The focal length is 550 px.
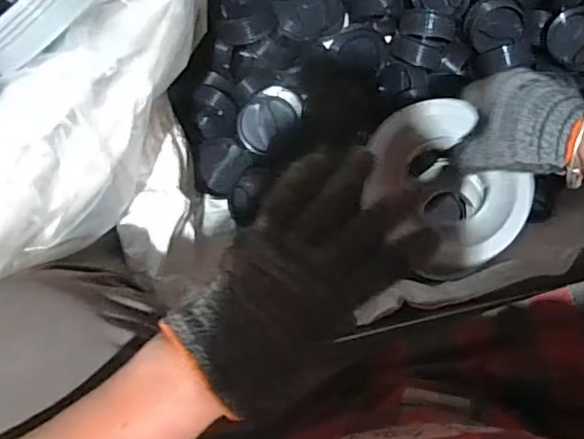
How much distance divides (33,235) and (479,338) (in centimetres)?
35.8

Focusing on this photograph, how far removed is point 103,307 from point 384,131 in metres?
0.234

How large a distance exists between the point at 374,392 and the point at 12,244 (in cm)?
29.3

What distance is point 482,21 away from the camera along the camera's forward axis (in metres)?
0.591

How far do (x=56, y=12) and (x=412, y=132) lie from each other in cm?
28.7

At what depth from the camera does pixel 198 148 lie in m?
0.650

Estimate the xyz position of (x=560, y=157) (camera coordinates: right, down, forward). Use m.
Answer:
(0.189, -0.044, 0.356)

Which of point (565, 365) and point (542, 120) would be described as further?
point (565, 365)

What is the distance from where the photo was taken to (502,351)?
42.5 centimetres

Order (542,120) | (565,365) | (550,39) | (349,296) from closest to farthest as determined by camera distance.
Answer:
1. (349,296)
2. (542,120)
3. (565,365)
4. (550,39)

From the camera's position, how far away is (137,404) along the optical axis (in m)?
0.310

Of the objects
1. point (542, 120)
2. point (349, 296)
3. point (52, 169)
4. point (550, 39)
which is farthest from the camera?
point (550, 39)

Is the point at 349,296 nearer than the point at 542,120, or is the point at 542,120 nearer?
the point at 349,296

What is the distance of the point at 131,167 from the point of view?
0.481 m

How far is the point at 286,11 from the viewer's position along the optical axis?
62.2 cm

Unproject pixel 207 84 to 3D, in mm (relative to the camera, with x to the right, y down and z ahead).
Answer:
(-93, -159, 645)

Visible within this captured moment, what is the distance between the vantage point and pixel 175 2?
475mm

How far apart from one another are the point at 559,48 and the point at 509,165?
29.0cm

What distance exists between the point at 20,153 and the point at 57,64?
76mm

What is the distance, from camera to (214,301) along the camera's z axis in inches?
12.71

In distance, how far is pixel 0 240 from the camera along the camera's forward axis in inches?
17.48

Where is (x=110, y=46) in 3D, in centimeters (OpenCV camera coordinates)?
(-14.0, -14.0, 45.4)

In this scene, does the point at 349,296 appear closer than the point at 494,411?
Yes
